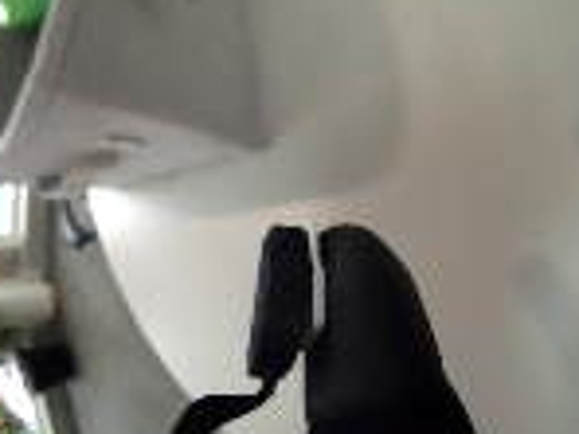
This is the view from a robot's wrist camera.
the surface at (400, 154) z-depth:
0.169 m
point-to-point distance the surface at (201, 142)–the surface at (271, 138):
0.052 m
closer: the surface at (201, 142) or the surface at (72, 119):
The surface at (72, 119)
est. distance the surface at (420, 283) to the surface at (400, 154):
0.070 m
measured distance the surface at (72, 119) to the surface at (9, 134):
0.032 m
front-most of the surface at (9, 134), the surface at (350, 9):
The surface at (9, 134)
